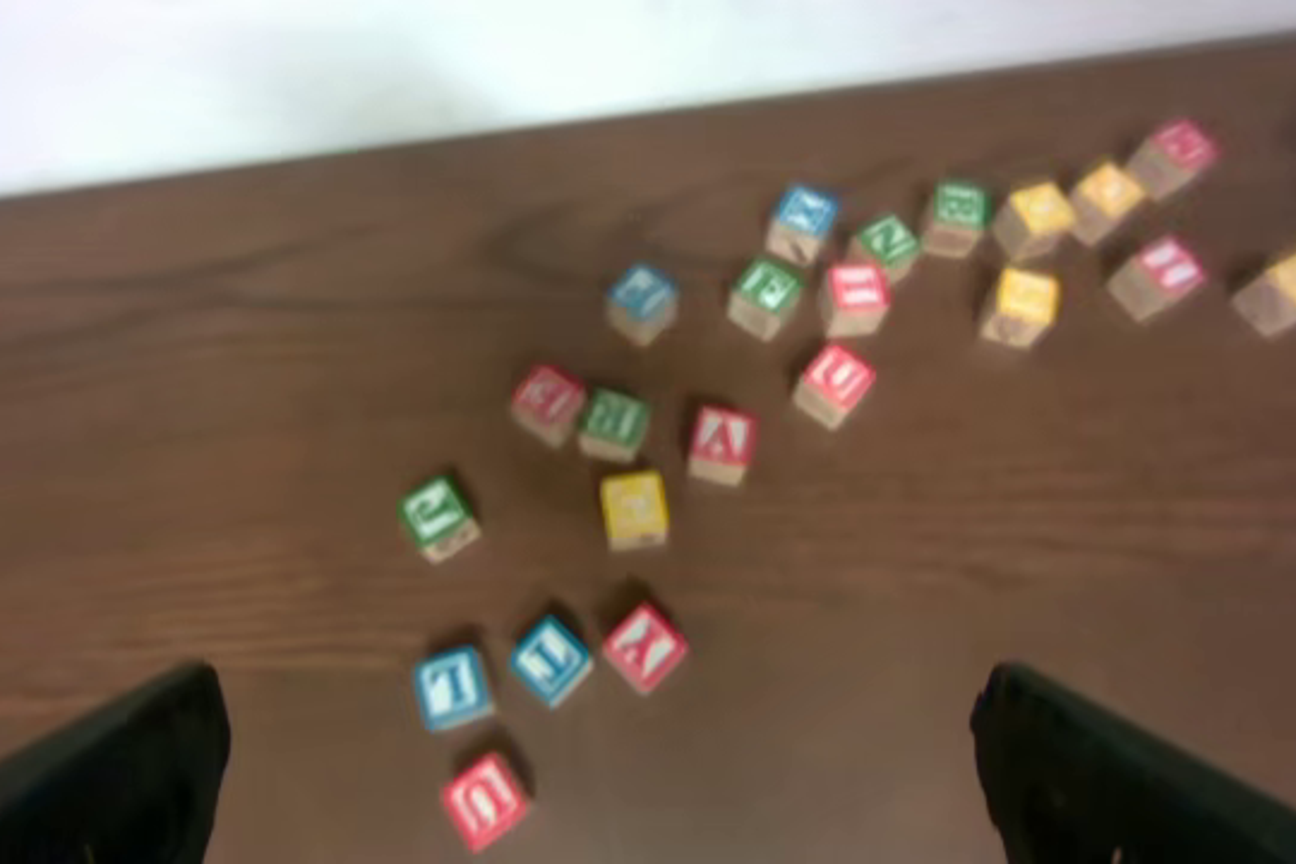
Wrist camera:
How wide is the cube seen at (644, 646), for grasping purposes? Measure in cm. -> 3.3 cm.
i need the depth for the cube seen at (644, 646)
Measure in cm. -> 37.4 cm.
